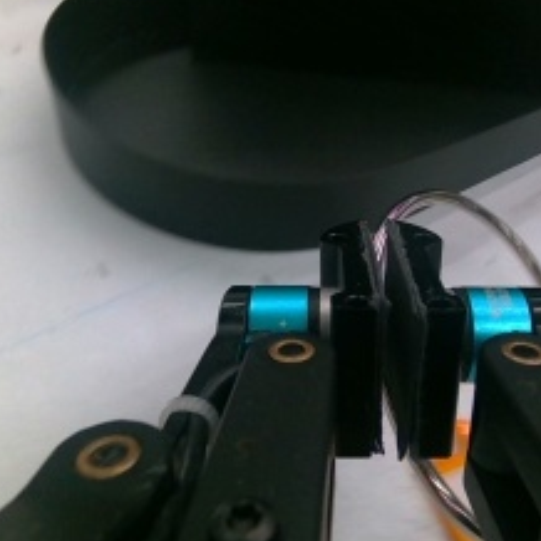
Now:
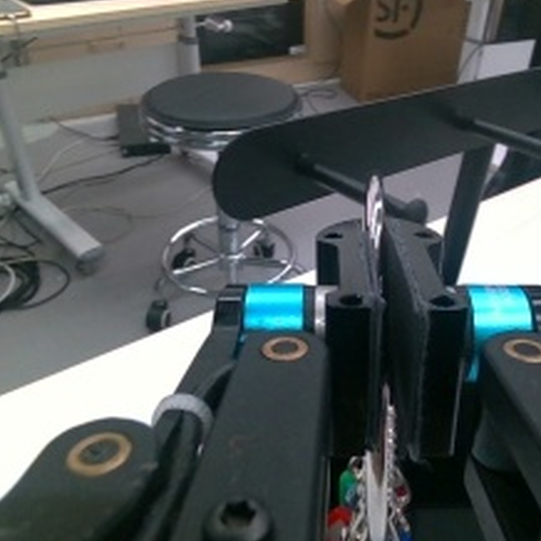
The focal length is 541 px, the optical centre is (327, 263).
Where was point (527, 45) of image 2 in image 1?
out of view
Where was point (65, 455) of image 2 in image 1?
on the gripper
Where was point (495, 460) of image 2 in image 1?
on the gripper
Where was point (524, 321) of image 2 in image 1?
on the gripper
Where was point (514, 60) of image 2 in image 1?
out of view
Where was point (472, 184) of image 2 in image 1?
moved
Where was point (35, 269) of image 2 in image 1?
out of view
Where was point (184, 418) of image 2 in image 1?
on the gripper
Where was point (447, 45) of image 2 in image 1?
out of view
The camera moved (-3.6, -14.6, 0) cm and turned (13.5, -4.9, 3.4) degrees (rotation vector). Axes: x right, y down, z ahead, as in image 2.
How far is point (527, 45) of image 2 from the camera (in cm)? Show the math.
Same point in image 1: out of view, so can't triangulate
Depth ≈ 210.4 cm
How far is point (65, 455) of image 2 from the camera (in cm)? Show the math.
Same point in image 1: it moves with the camera, so can't triangulate
Depth ≈ 5.7 cm
